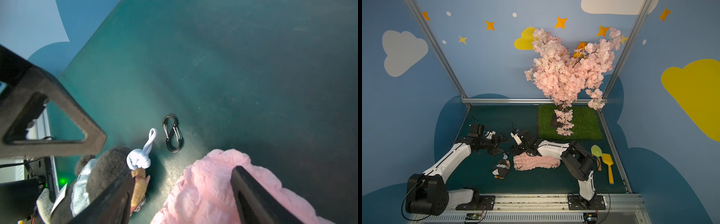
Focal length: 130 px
- For this image, determine the depth of the black plush penguin charm at (108, 163). Give it in inches.
- Along the camera's viewing axis, the black plush penguin charm at (108, 163) is 5.4 inches out.
- Is the gripper pointing at the black plush penguin charm at (108, 163) tightly enough, meaning within 1.9 inches? Yes or no?
- no
